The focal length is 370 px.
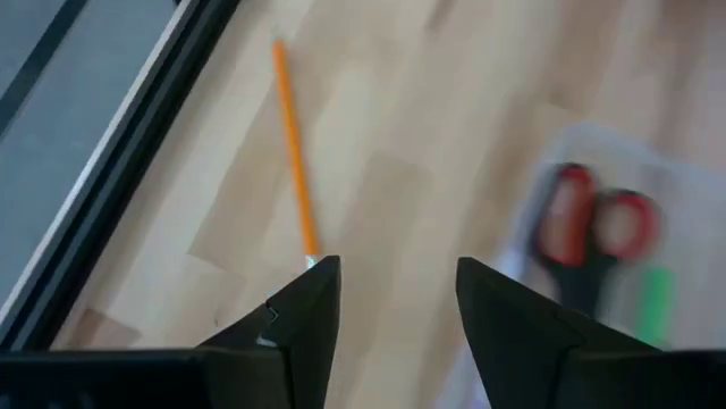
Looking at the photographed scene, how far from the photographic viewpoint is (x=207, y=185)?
0.831 feet

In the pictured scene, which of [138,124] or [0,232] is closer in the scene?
[138,124]

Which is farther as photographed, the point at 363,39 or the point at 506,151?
the point at 363,39

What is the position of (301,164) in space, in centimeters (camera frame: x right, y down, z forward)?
(-4.5, -3.0, 25.5)

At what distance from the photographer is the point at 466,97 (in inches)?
10.38

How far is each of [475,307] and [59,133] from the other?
1694mm

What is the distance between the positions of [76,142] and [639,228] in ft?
5.38

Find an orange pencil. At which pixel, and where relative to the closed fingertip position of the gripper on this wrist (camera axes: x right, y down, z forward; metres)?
(294, 159), offset (-0.060, -0.053, 0.144)

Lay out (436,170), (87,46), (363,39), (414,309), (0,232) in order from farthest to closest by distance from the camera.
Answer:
(87,46) → (0,232) → (363,39) → (436,170) → (414,309)

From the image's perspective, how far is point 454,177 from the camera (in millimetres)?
250

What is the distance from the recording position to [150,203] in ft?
0.82

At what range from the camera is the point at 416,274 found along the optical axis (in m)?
0.24

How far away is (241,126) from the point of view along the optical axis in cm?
26.2

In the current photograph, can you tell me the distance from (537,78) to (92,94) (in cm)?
160.2

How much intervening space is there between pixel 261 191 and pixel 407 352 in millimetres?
142

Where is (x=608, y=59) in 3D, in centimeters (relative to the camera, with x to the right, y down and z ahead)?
(17.8, -10.9, 26.8)

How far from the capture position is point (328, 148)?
0.26 metres

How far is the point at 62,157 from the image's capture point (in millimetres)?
1291
